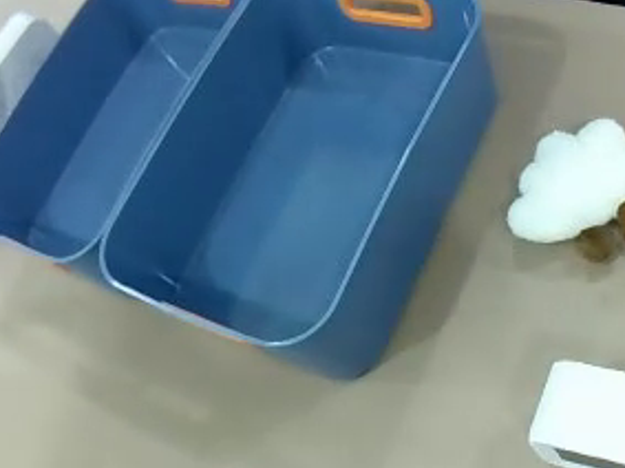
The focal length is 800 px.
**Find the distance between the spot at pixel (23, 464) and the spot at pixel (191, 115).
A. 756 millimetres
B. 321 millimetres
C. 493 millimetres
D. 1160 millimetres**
B

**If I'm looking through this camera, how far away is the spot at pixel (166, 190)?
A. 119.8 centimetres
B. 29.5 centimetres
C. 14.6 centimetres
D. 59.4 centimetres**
D

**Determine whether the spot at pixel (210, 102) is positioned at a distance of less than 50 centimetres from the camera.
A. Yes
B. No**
B

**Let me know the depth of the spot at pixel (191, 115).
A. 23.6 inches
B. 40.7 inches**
A

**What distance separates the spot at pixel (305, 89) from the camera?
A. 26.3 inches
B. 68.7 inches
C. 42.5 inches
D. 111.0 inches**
A

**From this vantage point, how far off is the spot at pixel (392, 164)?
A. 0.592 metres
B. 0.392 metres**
A

